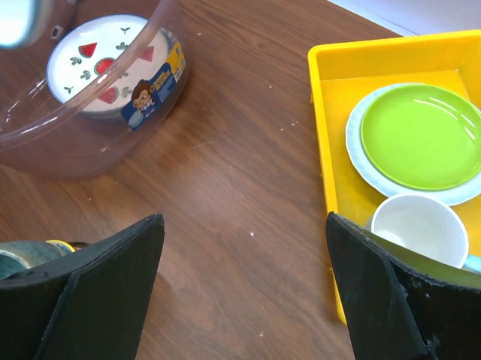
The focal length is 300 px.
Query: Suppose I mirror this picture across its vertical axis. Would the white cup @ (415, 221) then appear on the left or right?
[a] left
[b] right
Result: a
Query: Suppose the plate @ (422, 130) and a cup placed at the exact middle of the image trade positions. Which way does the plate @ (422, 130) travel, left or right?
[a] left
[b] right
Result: a
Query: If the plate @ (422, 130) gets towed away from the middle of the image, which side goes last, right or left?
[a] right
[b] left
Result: b
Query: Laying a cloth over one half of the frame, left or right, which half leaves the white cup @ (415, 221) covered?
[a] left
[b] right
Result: b
